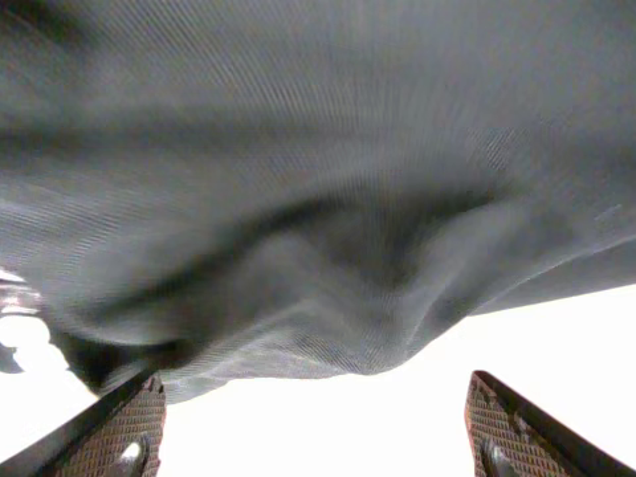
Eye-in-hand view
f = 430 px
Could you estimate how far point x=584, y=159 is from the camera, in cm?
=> 11.6 centimeters
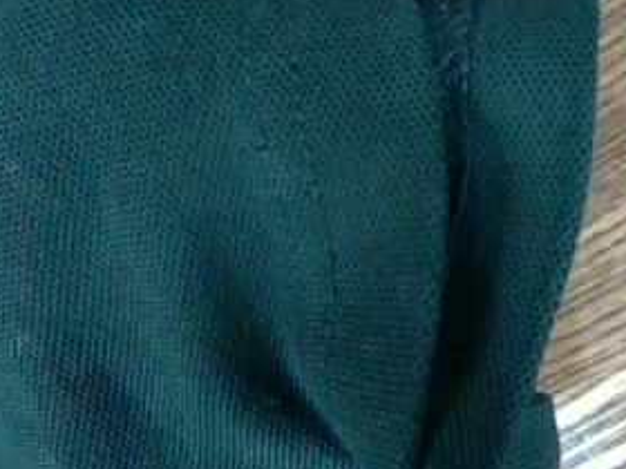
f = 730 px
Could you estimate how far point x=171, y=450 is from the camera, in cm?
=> 11.2 centimeters
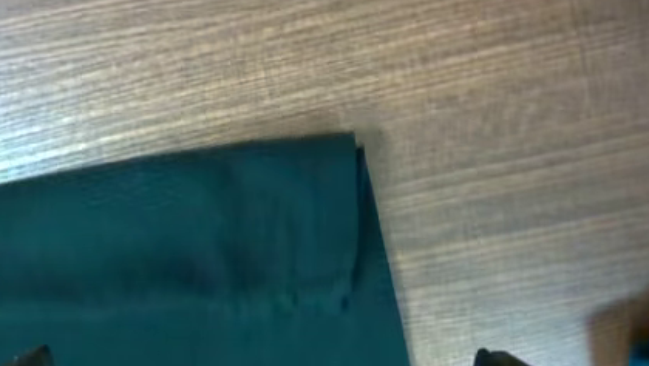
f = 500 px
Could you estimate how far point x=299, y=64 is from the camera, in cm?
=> 20.0 centimeters
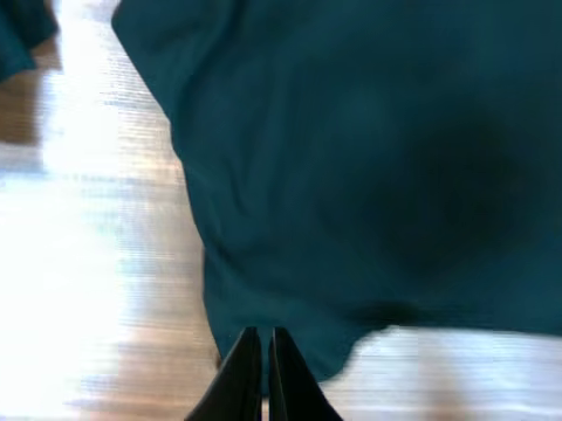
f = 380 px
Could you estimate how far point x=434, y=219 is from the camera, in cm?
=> 33.1 centimeters
